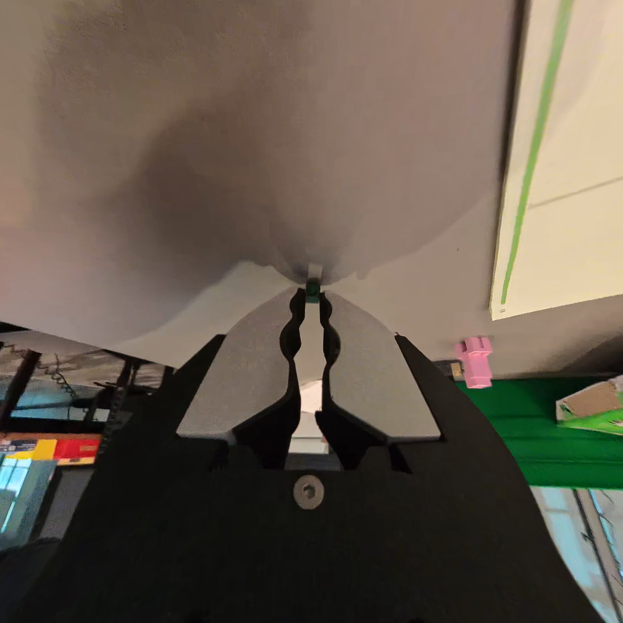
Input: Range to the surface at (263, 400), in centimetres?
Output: 7.1cm.
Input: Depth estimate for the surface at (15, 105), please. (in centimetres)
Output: 6.8cm.
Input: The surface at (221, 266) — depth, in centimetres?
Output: 13.2cm.
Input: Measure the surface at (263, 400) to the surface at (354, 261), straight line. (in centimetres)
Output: 8.2cm.
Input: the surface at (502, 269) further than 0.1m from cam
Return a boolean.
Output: True
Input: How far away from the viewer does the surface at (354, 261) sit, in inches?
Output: 5.0in.
